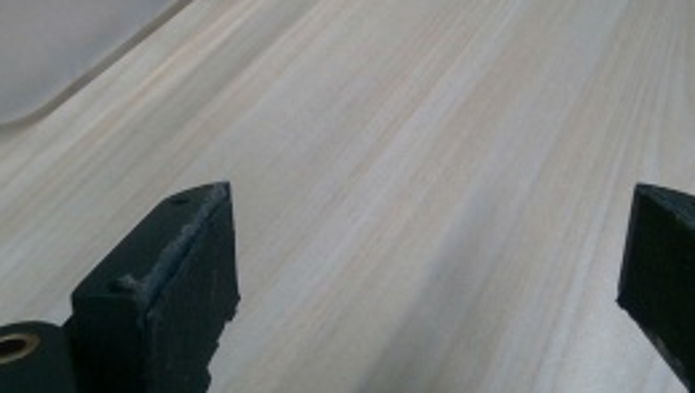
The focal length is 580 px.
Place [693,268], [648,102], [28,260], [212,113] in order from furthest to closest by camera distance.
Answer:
[648,102] > [212,113] > [28,260] > [693,268]

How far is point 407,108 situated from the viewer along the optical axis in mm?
176

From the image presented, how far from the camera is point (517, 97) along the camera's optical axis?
18.3 centimetres

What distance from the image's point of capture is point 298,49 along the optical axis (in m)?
0.182

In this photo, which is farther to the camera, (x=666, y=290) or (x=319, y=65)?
(x=319, y=65)

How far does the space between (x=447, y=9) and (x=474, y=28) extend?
1.2 centimetres

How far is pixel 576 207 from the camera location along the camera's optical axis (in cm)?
16.5

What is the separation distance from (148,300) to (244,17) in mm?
138

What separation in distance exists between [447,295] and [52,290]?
9.4 cm

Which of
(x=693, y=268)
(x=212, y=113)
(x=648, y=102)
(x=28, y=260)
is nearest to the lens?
(x=693, y=268)

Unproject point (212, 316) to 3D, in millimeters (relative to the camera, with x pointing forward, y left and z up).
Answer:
(86, 20, -18)

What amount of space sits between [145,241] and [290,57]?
115 mm

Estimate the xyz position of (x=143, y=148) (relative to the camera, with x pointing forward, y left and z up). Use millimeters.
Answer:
(159, 55, 13)

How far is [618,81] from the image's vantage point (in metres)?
0.192

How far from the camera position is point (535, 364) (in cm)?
14.1

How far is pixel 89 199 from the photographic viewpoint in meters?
0.150

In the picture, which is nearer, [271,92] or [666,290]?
[666,290]

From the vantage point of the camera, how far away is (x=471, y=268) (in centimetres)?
15.2

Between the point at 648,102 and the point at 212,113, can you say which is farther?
the point at 648,102

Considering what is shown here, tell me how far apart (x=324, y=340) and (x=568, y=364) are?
0.061m

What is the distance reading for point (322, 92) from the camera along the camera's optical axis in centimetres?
17.5

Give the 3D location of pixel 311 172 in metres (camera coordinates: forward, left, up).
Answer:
(0.161, 0.010, 0.007)
